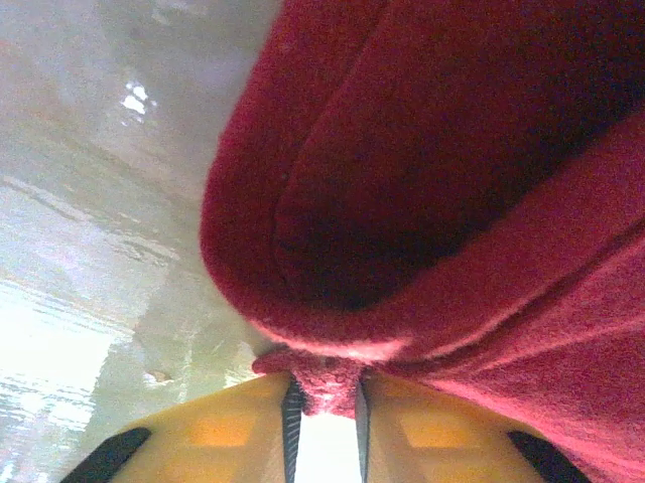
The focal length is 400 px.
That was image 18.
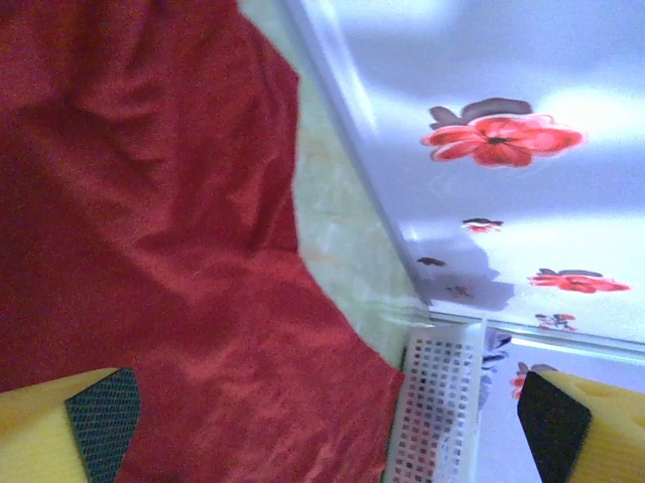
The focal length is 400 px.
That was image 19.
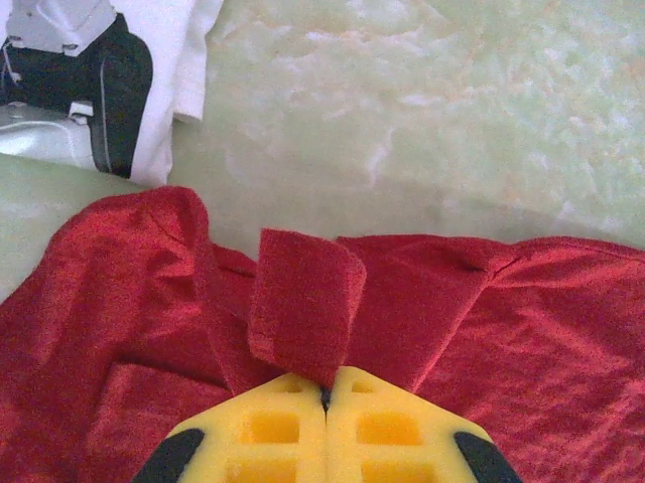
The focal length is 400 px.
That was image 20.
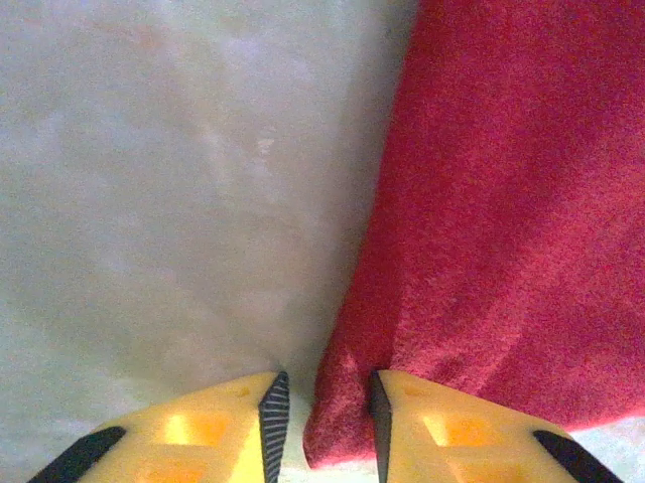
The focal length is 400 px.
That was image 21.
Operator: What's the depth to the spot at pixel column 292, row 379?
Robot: 3.6 inches.
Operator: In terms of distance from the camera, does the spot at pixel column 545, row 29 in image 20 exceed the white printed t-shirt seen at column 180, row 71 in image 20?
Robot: Yes.
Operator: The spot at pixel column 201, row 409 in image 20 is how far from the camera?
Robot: 8.2 inches.
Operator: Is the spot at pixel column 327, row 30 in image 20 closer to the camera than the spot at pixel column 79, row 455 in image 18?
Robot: No.
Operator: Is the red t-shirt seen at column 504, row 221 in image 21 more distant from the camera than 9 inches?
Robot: No.
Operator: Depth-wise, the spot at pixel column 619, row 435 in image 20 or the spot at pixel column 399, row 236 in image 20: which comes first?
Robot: The spot at pixel column 399, row 236 in image 20.
